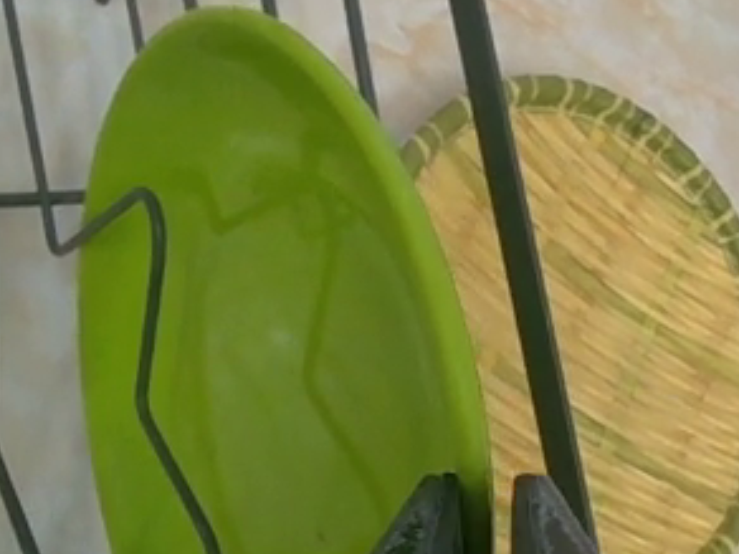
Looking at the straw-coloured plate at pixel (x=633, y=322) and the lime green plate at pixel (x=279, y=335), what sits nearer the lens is the lime green plate.
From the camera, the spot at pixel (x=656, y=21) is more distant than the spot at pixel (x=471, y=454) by 28.2 cm.
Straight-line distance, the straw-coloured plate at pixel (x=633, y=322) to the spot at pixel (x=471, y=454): 24.4 cm.
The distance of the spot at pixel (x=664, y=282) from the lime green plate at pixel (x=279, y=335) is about 21.1 cm.
